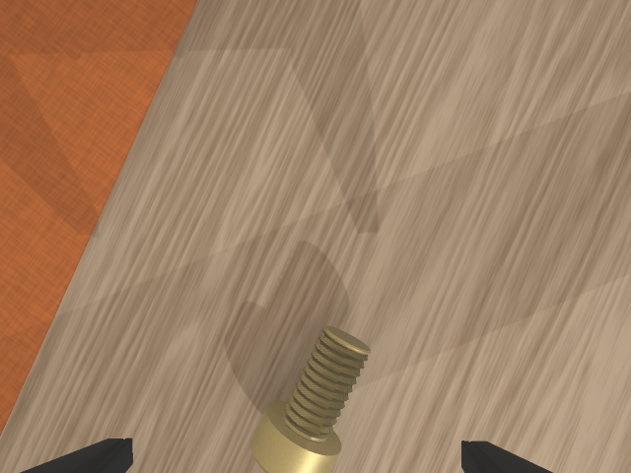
Q1. camera to the surface at (x=608, y=371) distance pls
A1. The surface at (x=608, y=371) sits about 158 mm away.

Q2. The surface at (x=22, y=85) from the surface at (x=588, y=260), distance?
A2. Roughly 247 mm in a straight line.

Q3. What distance is there between the surface at (x=10, y=154) and the bolt seen at (x=311, y=409)?
A3. ~163 mm

